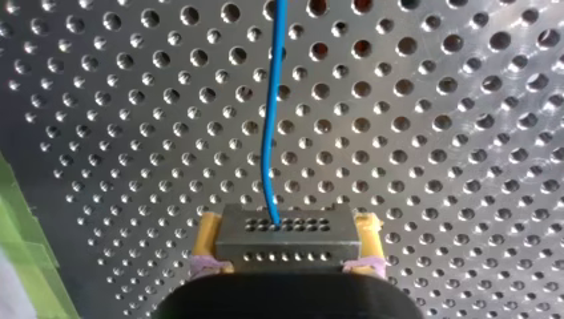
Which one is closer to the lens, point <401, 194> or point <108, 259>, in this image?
point <401, 194>
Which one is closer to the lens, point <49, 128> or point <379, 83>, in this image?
point <379, 83>
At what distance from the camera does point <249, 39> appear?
7.6 in
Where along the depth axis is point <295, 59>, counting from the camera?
7.7 in
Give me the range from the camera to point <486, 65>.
7.3 in
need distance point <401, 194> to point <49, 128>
8.3 in
